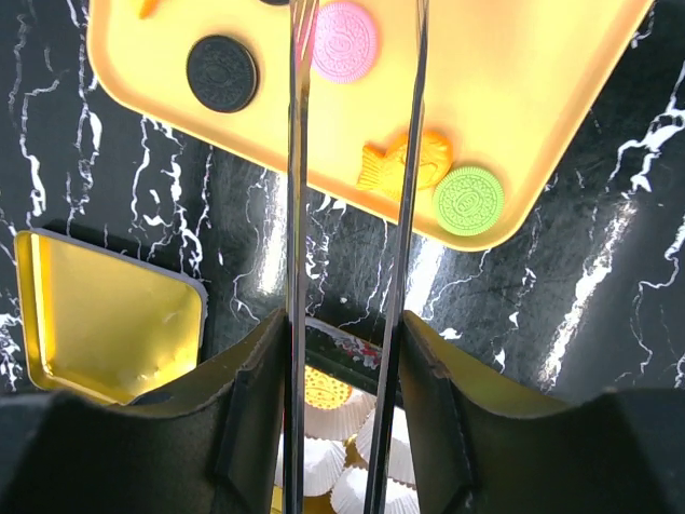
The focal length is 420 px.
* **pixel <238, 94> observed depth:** 10.7 inches
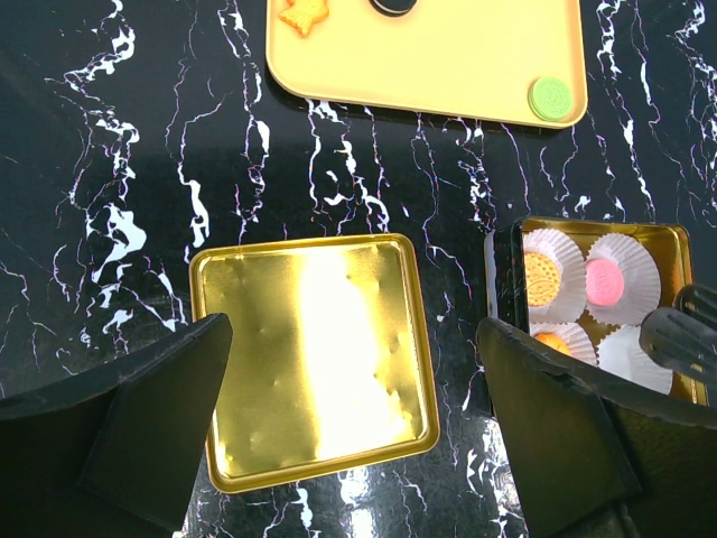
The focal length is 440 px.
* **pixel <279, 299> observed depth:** 13.3 inches
